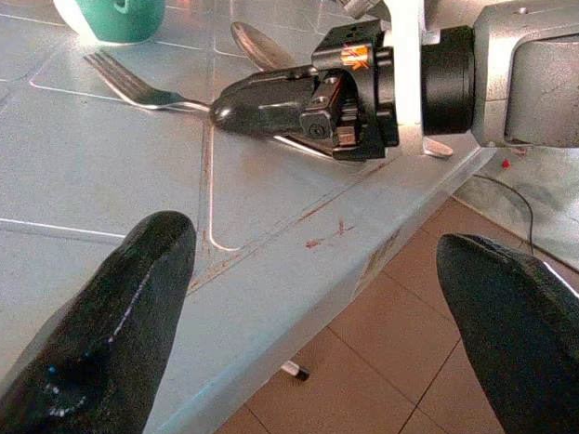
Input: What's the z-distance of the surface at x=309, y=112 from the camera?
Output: approx. 6.5 in
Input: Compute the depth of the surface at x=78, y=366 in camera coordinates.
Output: approx. 2.2 in
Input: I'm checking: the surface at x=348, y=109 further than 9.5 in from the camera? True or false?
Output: false
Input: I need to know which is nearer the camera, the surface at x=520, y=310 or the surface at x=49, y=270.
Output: the surface at x=520, y=310
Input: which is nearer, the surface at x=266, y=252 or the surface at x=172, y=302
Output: the surface at x=172, y=302
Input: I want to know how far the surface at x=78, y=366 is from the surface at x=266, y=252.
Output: approx. 4.0 in
